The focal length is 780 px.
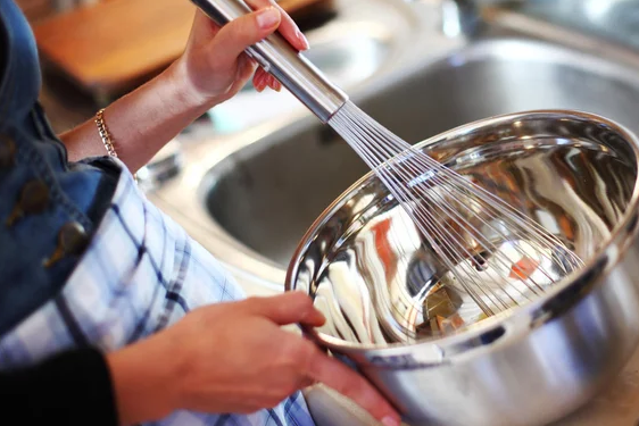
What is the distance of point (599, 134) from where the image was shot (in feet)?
1.45

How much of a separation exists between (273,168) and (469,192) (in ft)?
1.30

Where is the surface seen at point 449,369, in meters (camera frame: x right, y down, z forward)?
(0.06, 0.07, 0.35)

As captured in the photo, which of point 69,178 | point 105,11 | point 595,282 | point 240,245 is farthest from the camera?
point 105,11

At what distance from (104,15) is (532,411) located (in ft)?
3.23

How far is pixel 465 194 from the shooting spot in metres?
0.50

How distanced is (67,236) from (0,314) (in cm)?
5

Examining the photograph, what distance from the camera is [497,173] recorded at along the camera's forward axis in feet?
1.67

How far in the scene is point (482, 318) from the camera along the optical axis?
0.48m

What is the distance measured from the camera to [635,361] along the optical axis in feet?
1.44

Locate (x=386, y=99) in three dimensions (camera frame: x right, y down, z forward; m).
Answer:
(0.08, -0.13, 0.90)

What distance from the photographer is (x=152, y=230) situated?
47cm

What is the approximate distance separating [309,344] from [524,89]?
1.97 feet

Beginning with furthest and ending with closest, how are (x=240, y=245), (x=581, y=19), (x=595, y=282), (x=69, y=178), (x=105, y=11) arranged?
(x=105, y=11), (x=581, y=19), (x=240, y=245), (x=69, y=178), (x=595, y=282)

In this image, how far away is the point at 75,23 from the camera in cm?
116

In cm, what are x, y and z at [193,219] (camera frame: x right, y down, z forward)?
(-12, 1, 76)

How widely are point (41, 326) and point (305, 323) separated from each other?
132mm

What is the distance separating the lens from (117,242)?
0.43 metres

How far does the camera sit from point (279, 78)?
0.48 metres

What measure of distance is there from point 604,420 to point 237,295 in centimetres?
25

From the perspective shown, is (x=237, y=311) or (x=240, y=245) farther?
(x=240, y=245)

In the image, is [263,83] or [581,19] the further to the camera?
[581,19]
